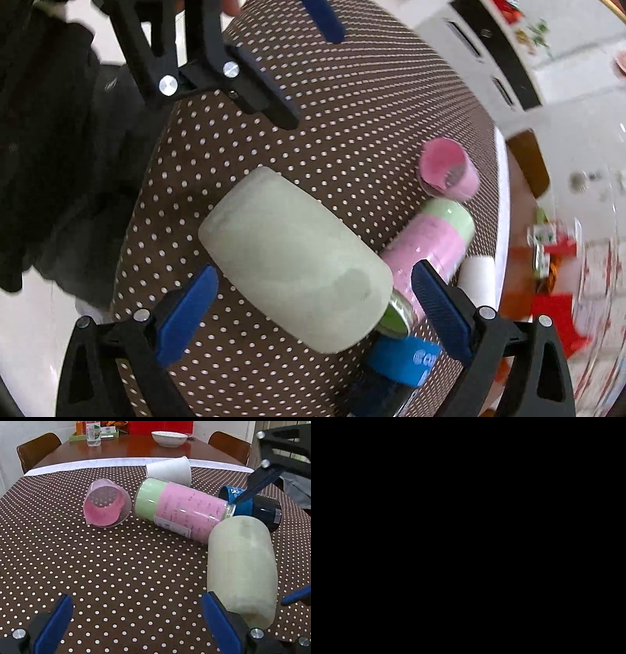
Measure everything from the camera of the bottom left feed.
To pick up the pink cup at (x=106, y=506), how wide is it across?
Maybe 70 millimetres.
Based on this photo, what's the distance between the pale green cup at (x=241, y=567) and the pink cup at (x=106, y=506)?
The distance is about 204 millimetres.
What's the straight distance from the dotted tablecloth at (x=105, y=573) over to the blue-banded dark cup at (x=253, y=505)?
Roughly 243 millimetres in a straight line.
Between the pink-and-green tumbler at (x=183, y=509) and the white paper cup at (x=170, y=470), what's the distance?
162 millimetres or so.
